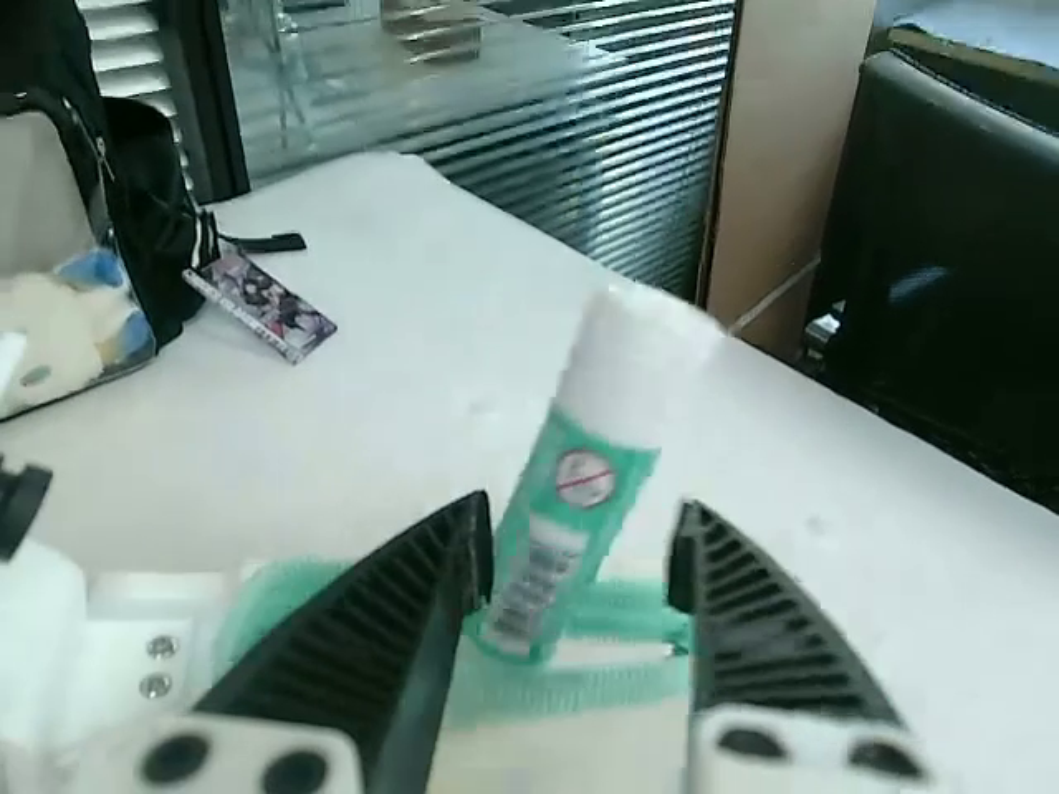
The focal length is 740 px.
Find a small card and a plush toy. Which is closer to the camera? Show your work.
Small card: at (229, 282), depth ≈ 53.8 cm
Plush toy: at (78, 318), depth ≈ 45.0 cm
Depths: 45.0 < 53.8
Answer: plush toy
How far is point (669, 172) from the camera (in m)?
1.220
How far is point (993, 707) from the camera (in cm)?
36.4
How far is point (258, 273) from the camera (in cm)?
55.6
